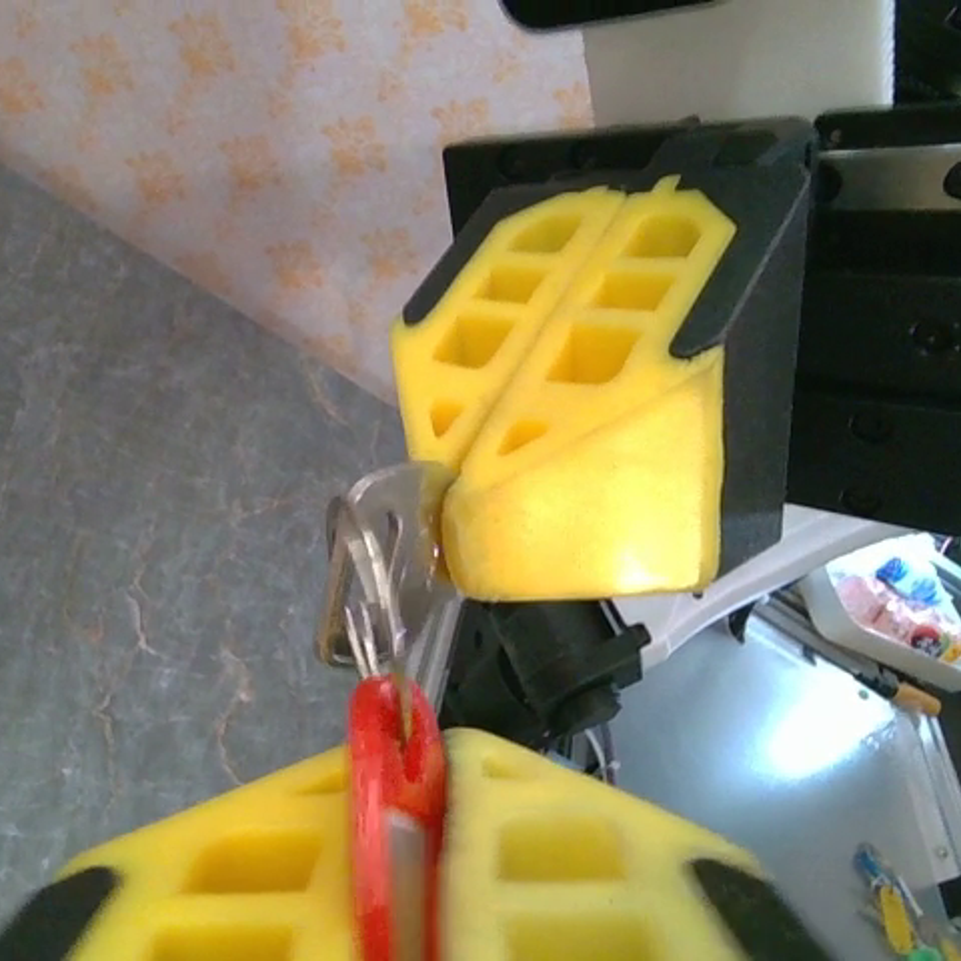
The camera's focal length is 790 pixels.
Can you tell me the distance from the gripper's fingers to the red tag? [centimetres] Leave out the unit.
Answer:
2.3
